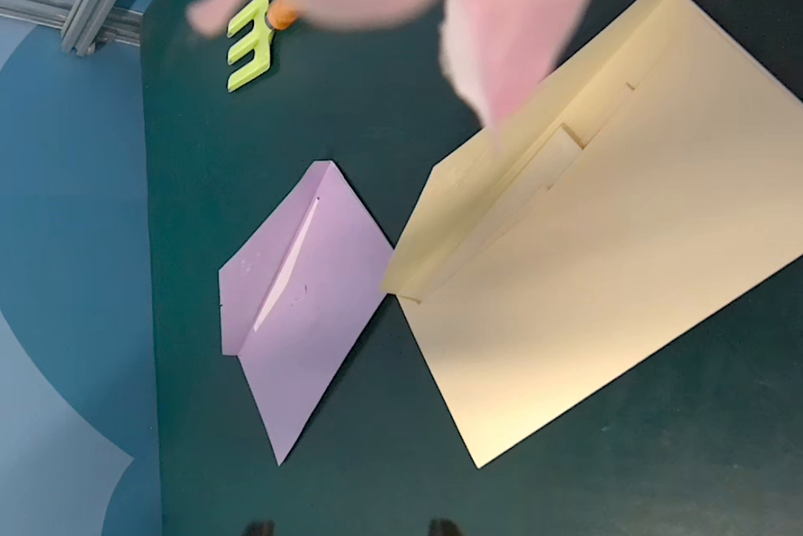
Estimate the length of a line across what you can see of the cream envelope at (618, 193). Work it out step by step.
Real span ≈ 21.4 cm
Endpoints: (413, 330), (781, 85)
Span in pixels = √((781 - 413)² + (330 - 85)²) = 442 px
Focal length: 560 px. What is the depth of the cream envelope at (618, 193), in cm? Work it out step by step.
Depth = focal length · real span / span in pixels = 560 · 21.4 / 442 = 27.1 cm
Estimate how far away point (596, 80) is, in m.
0.27
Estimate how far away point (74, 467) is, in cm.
65.8
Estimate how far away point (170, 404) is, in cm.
66.0
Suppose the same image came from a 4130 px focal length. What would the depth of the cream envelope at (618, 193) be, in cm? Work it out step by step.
Depth = focal length · real span / span in pixels = 4130 · 21.4 / 442 = 200.0 cm
